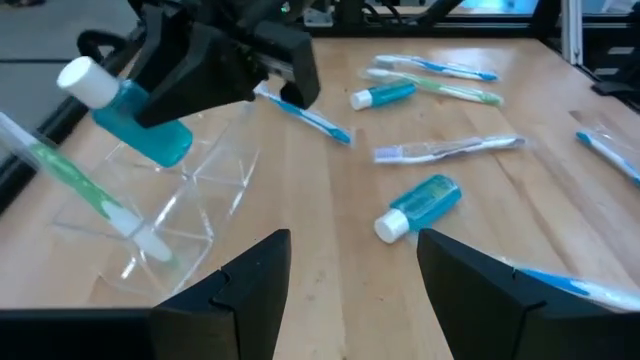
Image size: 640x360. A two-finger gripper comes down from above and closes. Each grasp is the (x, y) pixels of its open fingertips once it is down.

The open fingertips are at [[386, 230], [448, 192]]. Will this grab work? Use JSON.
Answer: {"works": false, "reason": "too_narrow"}

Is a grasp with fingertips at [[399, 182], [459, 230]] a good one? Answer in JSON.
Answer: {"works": true}

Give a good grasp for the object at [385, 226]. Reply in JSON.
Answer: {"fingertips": [[394, 193], [442, 232]]}

